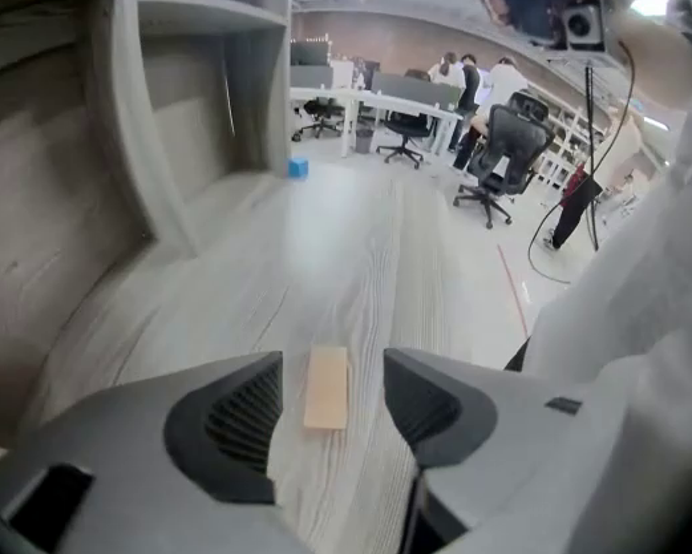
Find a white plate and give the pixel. Can't see any white plate.
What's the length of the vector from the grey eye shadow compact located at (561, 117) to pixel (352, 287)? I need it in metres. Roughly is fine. Not in frame.
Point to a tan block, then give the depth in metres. (327, 387), 0.15 meters
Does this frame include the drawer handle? No.
